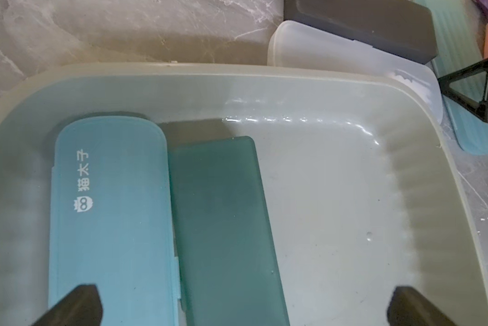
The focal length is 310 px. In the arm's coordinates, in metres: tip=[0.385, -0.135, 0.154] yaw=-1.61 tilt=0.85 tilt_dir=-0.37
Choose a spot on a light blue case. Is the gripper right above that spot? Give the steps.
Light blue case: pixel (113, 251)
Spot straight below the gripper: (174, 269)
Gap right in the picture ≈ -0.041 m
Gap up in the picture ≈ 0.012 m
Picture right, in the arm's axes = (cos(yaw), sin(yaw)) = (cos(-1.61), sin(-1.61)) = (-0.039, -0.999)
Picture up, in the arm's axes = (-sin(yaw), cos(yaw)) = (0.999, -0.039)
Move = gap right * picture right + gap up * picture up = -0.041 * (-0.039, -0.999) + 0.012 * (0.999, -0.039) = (0.014, 0.040) m
Goal = tip + move = (0.385, -0.135) + (0.014, 0.040) = (0.399, -0.095) m
Distance to move = sqrt(0.014^2 + 0.040^2) = 0.042 m
Lined up (within 0.02 m)? 0.042 >= 0.02, so no
